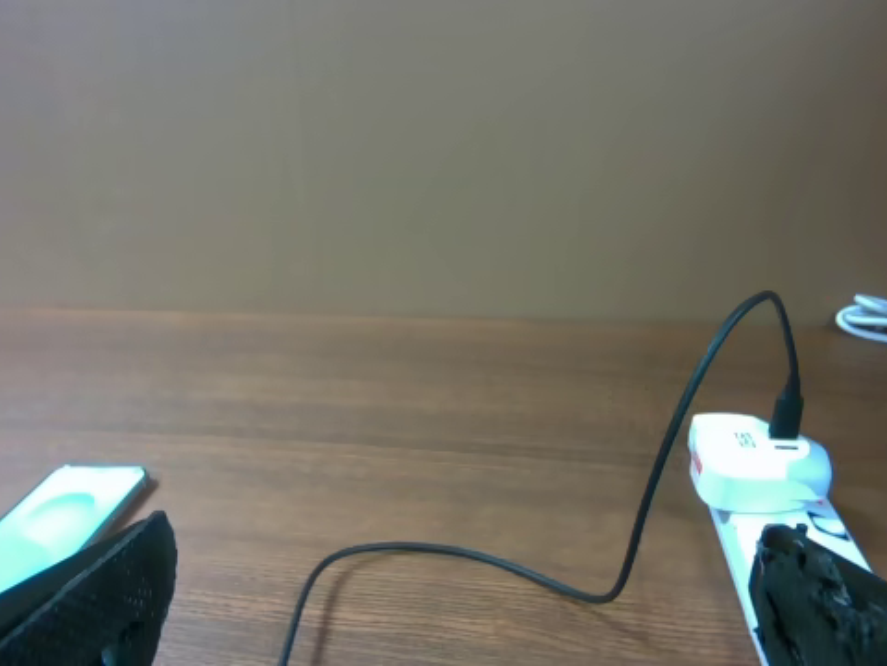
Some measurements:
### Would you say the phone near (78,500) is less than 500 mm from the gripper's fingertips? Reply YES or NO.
YES.

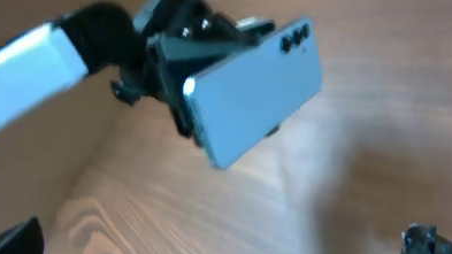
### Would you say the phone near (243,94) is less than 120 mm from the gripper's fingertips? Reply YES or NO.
NO.

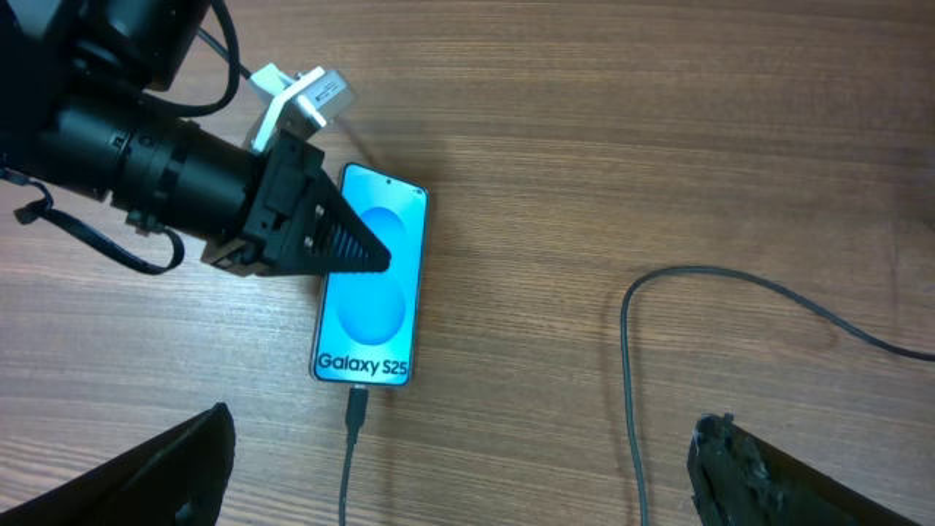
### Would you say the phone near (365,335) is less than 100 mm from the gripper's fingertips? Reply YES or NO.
NO.

